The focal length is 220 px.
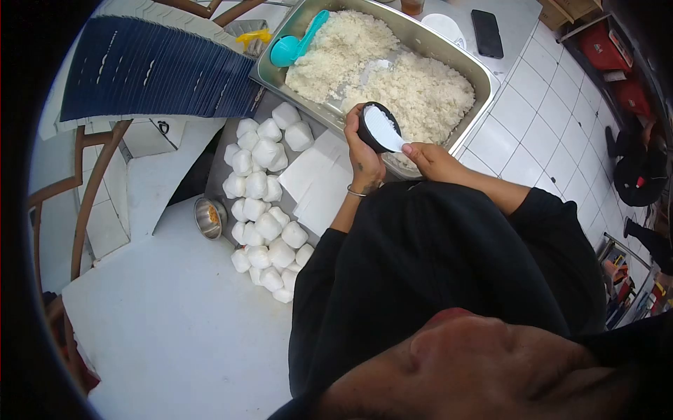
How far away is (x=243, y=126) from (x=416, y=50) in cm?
55.8

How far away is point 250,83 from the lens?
0.475 m

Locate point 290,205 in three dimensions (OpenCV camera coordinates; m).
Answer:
(-0.222, -0.010, 0.658)

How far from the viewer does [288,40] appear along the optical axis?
1.361 ft

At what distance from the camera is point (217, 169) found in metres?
0.668

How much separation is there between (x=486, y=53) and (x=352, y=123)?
509 millimetres

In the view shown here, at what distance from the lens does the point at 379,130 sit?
329mm

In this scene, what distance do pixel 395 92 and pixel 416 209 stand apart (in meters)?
0.335

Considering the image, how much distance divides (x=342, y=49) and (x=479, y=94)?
0.361 metres

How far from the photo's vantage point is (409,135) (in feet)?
1.617

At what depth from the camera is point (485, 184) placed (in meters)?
0.290

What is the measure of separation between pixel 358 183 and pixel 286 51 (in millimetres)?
422

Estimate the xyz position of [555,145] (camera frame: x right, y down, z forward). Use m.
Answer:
(1.472, -0.478, 1.062)

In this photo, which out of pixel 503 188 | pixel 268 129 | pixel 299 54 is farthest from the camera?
pixel 268 129

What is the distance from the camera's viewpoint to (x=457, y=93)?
1.350ft

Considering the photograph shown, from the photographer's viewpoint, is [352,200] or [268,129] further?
[268,129]

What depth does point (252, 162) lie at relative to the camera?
0.594m

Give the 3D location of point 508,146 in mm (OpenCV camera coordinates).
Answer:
(1022, -432, 1185)

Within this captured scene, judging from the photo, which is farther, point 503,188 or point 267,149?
point 267,149

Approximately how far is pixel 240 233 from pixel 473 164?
1.371 meters

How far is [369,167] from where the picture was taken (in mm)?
338

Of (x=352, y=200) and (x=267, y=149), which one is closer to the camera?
(x=352, y=200)

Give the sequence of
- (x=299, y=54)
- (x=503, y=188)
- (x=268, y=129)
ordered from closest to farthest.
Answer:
(x=503, y=188), (x=299, y=54), (x=268, y=129)
